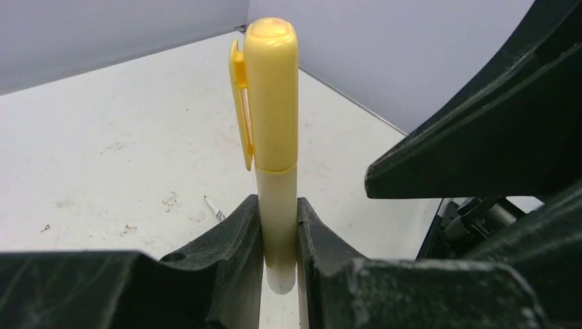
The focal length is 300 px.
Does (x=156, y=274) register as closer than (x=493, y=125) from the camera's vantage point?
Yes

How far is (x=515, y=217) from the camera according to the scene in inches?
15.98

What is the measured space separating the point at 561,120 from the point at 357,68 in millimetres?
734

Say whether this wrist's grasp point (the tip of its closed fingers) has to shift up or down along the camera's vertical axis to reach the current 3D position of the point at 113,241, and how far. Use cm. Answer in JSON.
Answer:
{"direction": "down", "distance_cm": 8.0}

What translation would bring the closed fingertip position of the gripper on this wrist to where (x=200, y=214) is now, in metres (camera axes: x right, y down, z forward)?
(-0.128, 0.054, 0.297)

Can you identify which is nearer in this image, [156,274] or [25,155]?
[156,274]

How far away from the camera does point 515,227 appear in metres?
0.07

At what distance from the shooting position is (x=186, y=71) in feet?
2.21

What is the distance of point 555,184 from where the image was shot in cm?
12.0

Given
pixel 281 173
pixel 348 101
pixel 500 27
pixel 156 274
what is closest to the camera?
pixel 156 274

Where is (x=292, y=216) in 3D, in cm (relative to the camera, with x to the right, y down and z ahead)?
(0.1, 1.8, 10.9)

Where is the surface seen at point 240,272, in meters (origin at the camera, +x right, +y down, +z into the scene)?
(-0.012, 0.026, 0.073)

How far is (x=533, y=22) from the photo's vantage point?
0.11m

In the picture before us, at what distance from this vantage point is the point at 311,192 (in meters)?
0.53

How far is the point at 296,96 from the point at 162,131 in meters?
0.51

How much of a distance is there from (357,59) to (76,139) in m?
0.65

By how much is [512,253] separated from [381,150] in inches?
24.78

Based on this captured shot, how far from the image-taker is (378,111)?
82.5 centimetres

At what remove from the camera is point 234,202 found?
1.565ft

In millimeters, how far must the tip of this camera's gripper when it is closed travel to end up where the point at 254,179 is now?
373

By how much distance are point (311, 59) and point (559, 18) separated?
808 mm

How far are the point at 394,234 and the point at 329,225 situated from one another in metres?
0.12

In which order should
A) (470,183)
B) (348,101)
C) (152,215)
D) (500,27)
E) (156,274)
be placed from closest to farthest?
(156,274), (470,183), (152,215), (500,27), (348,101)

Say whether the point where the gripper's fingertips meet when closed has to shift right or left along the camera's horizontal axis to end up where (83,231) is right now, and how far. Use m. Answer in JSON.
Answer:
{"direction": "left", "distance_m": 0.266}

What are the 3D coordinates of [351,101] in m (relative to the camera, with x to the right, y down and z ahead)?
(0.167, -0.182, 0.806)

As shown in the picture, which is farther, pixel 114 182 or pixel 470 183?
pixel 114 182

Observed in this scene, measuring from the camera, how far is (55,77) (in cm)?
57.5
